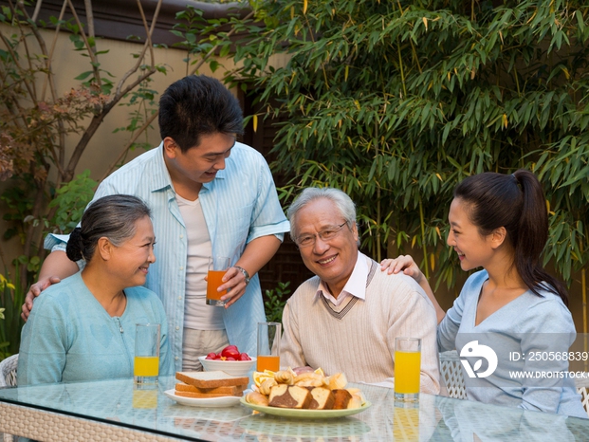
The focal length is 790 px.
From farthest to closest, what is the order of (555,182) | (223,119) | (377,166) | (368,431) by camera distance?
(377,166), (555,182), (223,119), (368,431)

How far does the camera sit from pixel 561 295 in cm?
226

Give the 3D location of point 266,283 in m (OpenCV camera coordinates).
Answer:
(-0.21, 0.47, 5.98)

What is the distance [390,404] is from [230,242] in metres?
1.07

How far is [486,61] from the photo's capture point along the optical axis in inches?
167

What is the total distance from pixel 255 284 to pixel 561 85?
2.32 metres

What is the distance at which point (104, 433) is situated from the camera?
5.53 feet

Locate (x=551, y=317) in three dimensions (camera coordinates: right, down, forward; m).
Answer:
(0.70, 0.26, 2.17)

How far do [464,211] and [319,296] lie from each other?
568mm

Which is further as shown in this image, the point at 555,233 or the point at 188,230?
the point at 555,233

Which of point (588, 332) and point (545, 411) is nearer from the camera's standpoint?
point (545, 411)

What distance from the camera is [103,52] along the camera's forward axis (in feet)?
16.8

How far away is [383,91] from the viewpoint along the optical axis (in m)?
4.75

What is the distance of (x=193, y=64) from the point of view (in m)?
5.61

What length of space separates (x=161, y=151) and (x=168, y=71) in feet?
10.7

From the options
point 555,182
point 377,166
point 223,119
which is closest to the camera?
point 223,119

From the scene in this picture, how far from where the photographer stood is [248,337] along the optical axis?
2.88m

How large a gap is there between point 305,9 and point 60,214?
1902 mm

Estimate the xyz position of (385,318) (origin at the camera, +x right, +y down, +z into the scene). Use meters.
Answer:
(0.29, 0.31, 2.49)

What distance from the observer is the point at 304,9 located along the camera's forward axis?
472 cm

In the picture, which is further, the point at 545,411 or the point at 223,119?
the point at 223,119

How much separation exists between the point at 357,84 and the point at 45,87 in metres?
2.01

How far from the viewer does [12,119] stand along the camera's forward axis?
16.0ft
